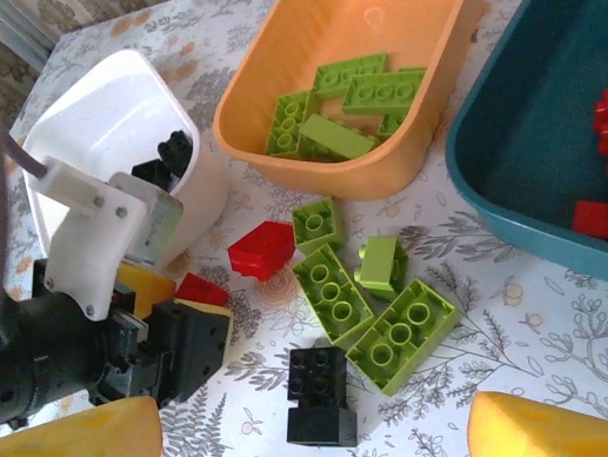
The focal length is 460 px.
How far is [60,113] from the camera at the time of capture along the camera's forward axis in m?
0.492

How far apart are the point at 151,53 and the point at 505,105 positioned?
458 millimetres

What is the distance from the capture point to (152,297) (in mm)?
333

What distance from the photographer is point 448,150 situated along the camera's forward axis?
0.254 metres

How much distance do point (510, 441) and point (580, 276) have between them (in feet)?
0.722

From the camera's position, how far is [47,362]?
0.220m

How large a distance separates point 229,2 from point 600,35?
0.404 metres

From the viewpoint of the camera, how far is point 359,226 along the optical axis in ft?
1.098

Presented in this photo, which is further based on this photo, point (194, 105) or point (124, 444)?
point (194, 105)

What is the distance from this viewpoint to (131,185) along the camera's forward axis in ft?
0.810

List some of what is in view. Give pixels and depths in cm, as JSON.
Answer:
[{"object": "orange tray", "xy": [400, 14], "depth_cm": 41.3}, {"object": "white tray", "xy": [94, 120], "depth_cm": 51.3}, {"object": "teal tray", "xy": [518, 138], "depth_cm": 30.5}]

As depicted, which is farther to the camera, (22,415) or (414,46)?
(414,46)

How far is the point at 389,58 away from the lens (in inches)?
15.53

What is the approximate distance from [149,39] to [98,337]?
477 millimetres

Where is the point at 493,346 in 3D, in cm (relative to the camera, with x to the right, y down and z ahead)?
(10.9, 6.8, 25.9)

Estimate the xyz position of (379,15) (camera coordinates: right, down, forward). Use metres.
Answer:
(0.069, -0.194, 0.424)

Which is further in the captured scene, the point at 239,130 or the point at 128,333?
the point at 239,130

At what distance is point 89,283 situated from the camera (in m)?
0.241
